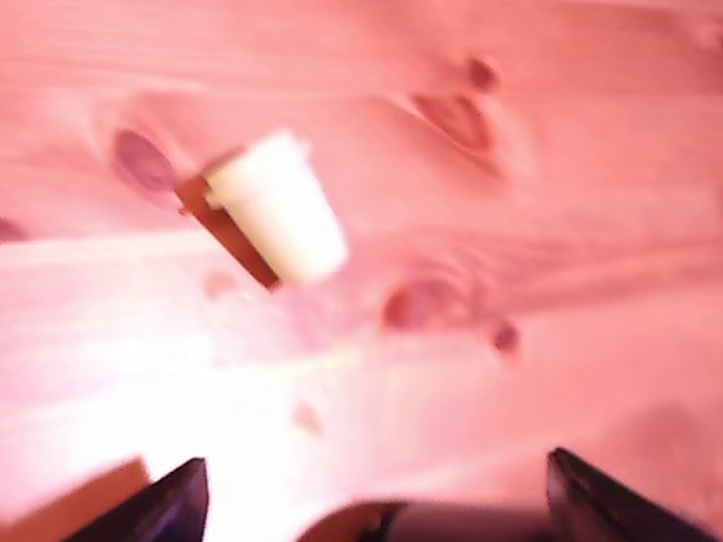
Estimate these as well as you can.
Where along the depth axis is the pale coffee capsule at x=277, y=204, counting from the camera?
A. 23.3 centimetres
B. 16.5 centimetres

A. 23.3 centimetres

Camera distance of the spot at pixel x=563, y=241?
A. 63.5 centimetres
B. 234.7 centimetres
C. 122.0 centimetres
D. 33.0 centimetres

D. 33.0 centimetres

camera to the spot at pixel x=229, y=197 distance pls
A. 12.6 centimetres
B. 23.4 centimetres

B. 23.4 centimetres

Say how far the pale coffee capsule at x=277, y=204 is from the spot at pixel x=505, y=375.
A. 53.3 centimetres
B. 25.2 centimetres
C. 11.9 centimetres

C. 11.9 centimetres

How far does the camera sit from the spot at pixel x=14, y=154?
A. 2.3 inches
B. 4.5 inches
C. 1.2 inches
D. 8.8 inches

D. 8.8 inches

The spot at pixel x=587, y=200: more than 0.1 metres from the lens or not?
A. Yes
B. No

A. Yes

